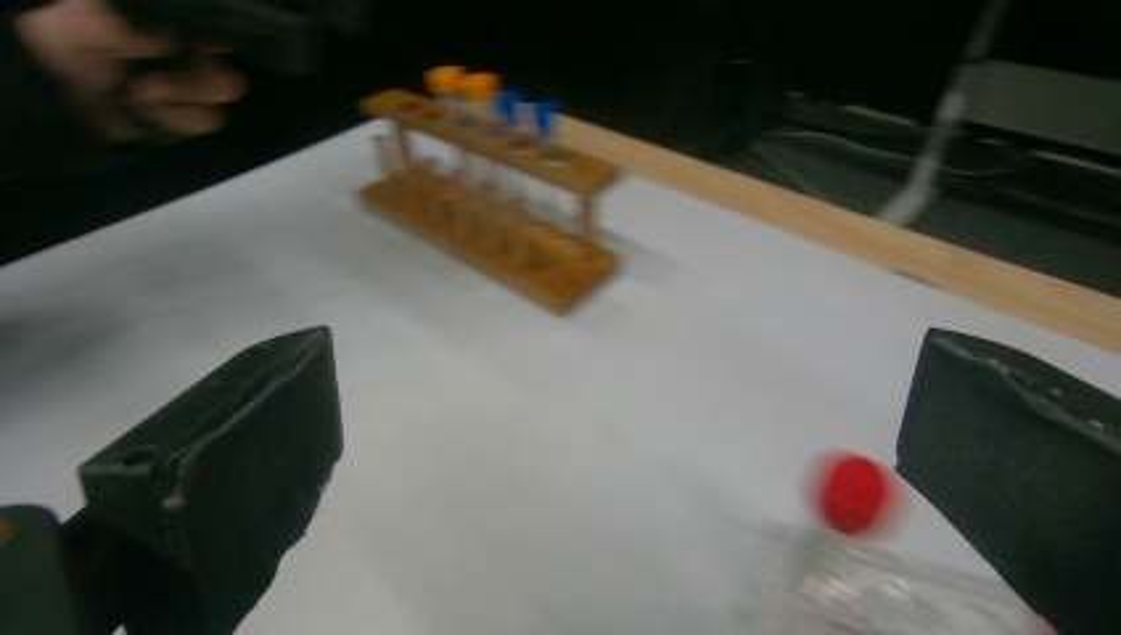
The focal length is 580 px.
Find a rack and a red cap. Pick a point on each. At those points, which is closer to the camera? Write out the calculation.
Rack: at (490, 199), depth ≈ 39.5 cm
Red cap: at (850, 490), depth ≈ 15.2 cm
Comparison: 15.2 < 39.5
Answer: red cap
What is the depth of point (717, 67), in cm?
157.7
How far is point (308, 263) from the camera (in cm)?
45.2
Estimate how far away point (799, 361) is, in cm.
35.7
